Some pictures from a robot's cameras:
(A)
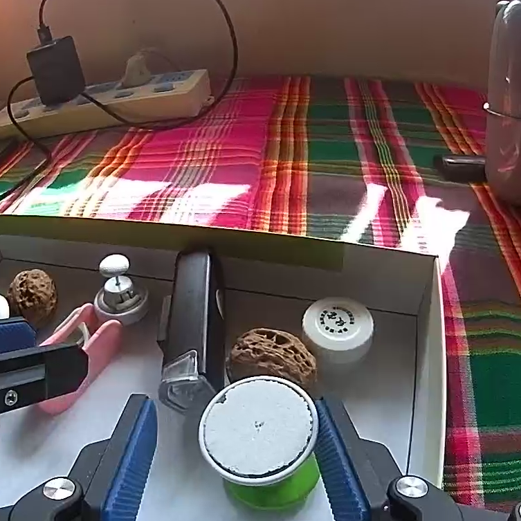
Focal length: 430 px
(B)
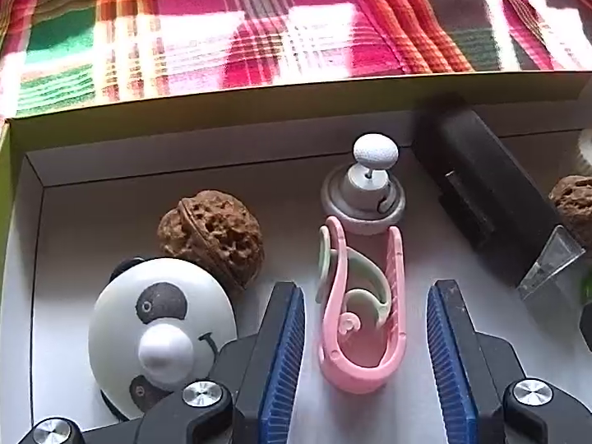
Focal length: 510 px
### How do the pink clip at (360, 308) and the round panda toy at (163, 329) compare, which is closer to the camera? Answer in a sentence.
The round panda toy is the nearer one.

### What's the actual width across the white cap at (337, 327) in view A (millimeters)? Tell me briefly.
26 mm

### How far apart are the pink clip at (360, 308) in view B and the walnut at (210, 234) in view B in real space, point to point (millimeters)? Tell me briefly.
roughly 44 mm

